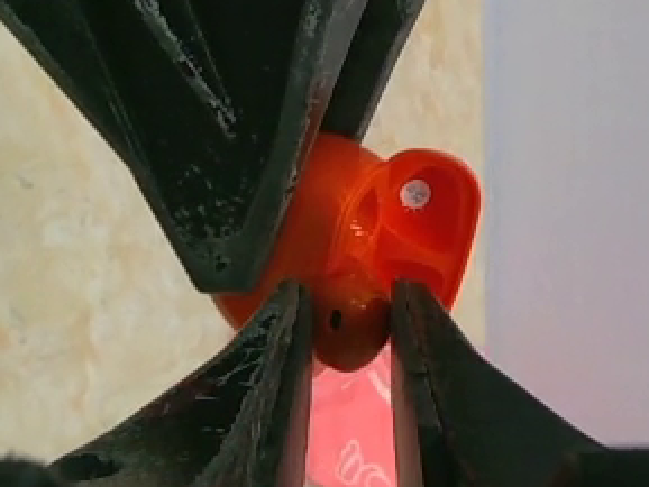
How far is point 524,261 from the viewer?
31.43 inches

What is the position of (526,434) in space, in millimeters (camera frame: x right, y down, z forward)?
(19, 18, 83)

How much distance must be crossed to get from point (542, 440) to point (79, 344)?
0.394 meters

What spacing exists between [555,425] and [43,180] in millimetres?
371

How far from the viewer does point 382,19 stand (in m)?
0.145

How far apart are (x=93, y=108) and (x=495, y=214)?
69.3cm

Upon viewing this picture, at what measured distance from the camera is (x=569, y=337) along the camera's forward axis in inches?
30.86

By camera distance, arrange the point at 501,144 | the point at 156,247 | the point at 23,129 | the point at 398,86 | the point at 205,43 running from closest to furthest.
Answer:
1. the point at 205,43
2. the point at 23,129
3. the point at 156,247
4. the point at 398,86
5. the point at 501,144

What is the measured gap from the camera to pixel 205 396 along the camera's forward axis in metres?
0.095

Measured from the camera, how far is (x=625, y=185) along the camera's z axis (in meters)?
0.730

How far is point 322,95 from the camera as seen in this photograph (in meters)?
0.129

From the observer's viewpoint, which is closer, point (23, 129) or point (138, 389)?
point (23, 129)

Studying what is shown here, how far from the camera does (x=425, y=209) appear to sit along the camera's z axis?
15.9 centimetres

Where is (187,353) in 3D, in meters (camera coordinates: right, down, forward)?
(-0.077, 0.061, 0.508)

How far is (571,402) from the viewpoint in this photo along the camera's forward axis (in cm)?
79.5

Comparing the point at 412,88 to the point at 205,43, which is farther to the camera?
the point at 412,88

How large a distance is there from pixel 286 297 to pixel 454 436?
0.055 meters

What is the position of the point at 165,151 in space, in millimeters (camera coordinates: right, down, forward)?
(-26, -15, 146)

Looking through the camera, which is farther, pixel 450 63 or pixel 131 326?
pixel 450 63

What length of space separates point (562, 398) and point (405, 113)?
1.022 ft

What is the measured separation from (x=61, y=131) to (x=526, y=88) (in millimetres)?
468

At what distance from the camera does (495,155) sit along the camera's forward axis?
0.798 m

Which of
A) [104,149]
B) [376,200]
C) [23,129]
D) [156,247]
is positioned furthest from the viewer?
[156,247]
